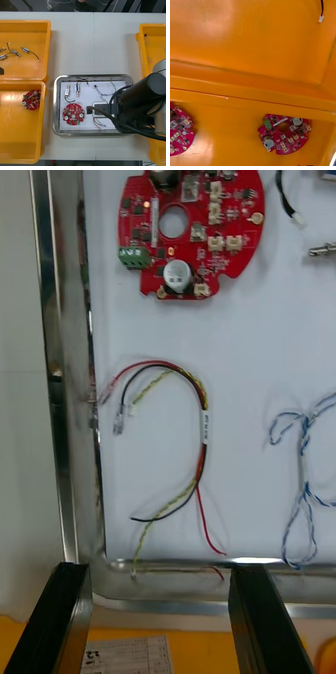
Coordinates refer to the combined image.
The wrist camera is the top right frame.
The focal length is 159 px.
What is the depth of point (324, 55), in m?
0.257
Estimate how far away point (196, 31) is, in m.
0.220
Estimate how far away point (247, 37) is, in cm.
23.2
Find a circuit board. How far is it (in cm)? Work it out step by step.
Position in the image: (284, 134)
Endpoints: (258, 132), (307, 138)
Size in the image = sqrt((307 - 258)^2 + (138 - 132)^2) = 49 px
Real size: about 9.2 cm
Distance from the camera = focal length * real size / size in the image = 159 * 9.2 / 49 = 29.9 cm
